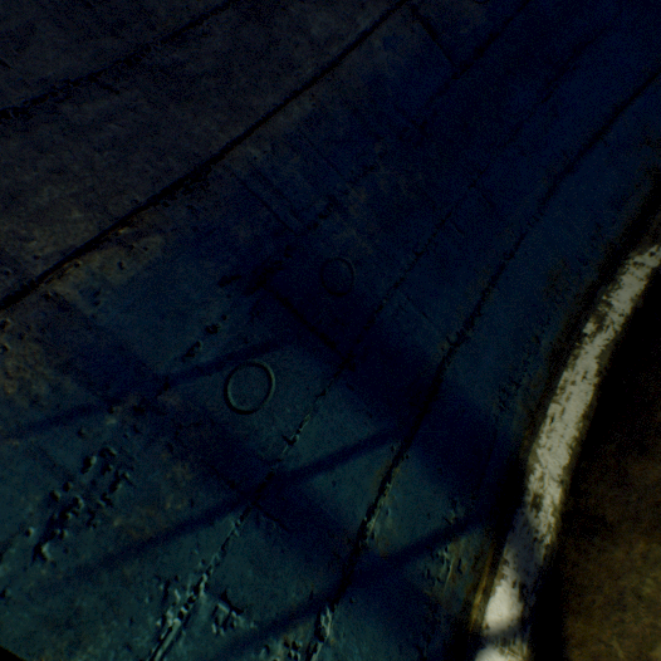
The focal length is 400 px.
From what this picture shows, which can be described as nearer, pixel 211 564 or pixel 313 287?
pixel 211 564

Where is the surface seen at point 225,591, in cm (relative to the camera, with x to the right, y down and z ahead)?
(-23, 56, 83)

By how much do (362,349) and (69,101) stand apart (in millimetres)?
1005

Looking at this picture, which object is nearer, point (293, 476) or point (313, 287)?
point (293, 476)

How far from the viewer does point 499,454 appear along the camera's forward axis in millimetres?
1418

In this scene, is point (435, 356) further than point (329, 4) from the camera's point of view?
No

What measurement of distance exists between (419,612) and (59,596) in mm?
868

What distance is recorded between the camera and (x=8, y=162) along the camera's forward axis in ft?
2.97

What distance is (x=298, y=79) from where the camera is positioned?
55.7 inches

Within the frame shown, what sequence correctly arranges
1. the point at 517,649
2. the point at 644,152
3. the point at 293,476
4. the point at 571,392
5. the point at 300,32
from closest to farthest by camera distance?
the point at 293,476, the point at 517,649, the point at 300,32, the point at 571,392, the point at 644,152

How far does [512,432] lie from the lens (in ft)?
4.87

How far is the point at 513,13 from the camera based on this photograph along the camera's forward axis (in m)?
1.79

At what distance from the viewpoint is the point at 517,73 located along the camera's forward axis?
1797 millimetres

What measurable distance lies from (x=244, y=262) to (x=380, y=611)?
996 millimetres

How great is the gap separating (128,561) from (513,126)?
205 centimetres

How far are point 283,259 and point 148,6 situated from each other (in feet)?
2.72

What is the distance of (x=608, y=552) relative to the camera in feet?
3.80

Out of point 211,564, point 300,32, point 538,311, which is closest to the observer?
point 211,564

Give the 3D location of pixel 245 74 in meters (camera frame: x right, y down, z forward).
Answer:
(-0.27, -0.80, 1.32)

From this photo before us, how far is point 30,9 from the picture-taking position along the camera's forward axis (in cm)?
105

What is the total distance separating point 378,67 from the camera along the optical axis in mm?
1573

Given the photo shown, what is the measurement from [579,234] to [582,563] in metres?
1.37

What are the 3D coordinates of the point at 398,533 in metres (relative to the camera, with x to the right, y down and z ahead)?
(0.19, 0.58, 1.11)
